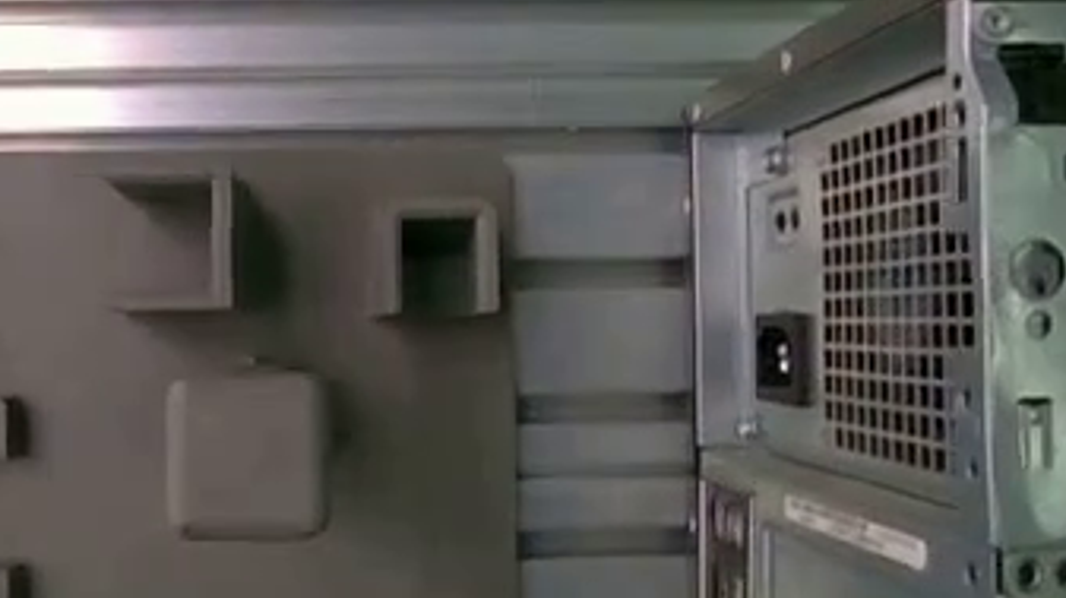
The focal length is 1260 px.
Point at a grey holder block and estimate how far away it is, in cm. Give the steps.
Pixel: (438, 245)
Edges: (378, 259), (498, 259)
Apparent span = 498 - 378 = 120 px
Actual span ≈ 3.1 cm
Depth = focal length · actual span / apparent span = 1260 · 3.1 / 120 = 32.5 cm
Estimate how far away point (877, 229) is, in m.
0.273
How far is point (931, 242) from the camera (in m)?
0.239
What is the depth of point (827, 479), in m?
0.289
